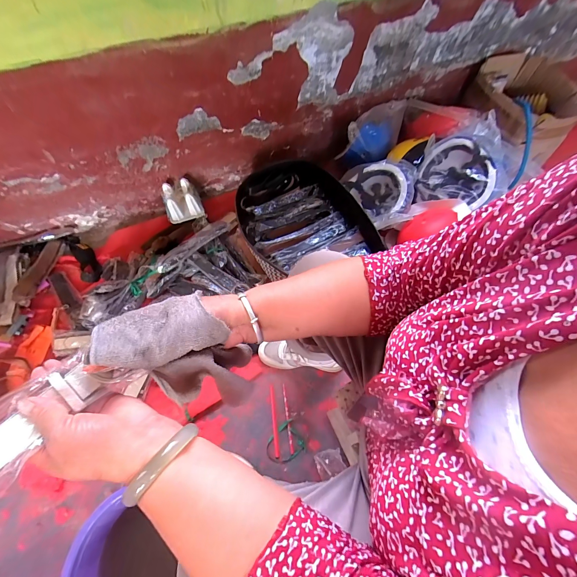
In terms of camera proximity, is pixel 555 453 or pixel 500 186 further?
pixel 500 186

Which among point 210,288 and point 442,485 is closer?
point 442,485

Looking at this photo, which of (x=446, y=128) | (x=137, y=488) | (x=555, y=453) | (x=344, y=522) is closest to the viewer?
(x=555, y=453)

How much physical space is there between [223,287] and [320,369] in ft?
1.27

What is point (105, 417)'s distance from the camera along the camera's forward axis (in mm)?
250

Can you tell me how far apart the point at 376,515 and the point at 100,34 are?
1.03 m

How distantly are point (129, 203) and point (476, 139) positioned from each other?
1149 millimetres

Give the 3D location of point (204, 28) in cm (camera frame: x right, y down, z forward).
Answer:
(-21.2, -65.5, 72.1)

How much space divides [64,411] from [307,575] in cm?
24.0

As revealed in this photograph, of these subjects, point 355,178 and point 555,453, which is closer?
point 555,453

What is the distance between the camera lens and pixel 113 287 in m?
0.79

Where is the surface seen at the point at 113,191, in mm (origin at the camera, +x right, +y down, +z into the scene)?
(-593, -327, 969)

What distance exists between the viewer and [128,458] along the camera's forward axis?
0.23m

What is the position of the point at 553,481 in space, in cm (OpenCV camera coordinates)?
(14.4, 10.5, 15.5)

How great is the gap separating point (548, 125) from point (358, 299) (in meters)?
1.06

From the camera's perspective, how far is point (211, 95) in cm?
83.8

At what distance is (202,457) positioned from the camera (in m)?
0.26

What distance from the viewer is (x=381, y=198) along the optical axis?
38.46 inches

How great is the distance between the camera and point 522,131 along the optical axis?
0.95 m

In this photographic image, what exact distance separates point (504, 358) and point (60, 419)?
0.35 m

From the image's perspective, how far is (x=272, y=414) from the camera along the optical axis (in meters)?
0.77

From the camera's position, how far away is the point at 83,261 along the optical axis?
948 mm

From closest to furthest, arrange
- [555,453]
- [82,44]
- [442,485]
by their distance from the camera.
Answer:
[555,453]
[442,485]
[82,44]
